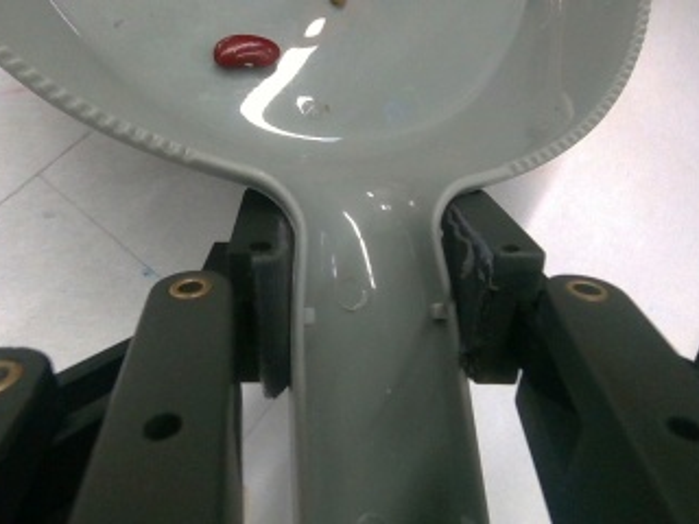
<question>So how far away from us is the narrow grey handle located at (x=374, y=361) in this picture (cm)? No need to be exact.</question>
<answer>8 cm.</answer>
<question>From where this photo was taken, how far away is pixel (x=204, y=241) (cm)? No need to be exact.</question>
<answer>14 cm.</answer>
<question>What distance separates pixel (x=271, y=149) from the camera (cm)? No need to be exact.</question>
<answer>11 cm.</answer>
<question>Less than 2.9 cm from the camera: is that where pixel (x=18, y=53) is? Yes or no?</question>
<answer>No.</answer>
